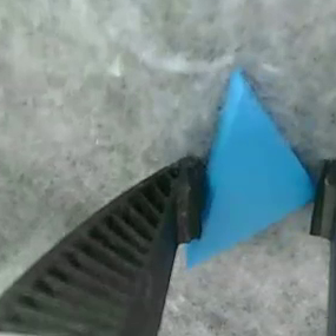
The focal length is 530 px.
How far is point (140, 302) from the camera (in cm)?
8.9
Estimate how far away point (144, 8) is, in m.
0.105
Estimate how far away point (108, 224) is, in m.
0.101
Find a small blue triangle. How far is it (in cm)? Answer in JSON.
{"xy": [248, 150], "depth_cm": 10.9}
